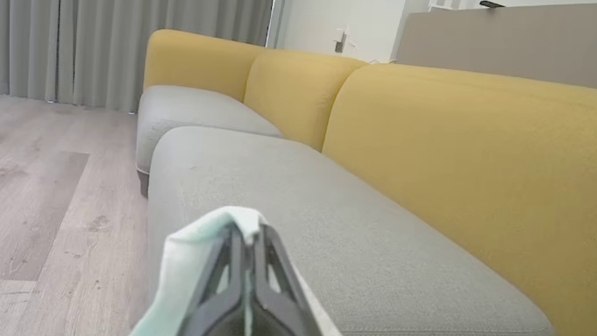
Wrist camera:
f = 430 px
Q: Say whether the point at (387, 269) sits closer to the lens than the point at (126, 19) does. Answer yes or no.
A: yes
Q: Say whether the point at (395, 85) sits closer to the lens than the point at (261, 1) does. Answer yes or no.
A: yes
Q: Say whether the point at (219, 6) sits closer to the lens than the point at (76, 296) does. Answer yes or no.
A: no
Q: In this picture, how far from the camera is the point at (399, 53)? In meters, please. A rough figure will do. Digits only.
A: 1.8
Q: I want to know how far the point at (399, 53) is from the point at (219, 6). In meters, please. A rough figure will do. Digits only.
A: 2.0
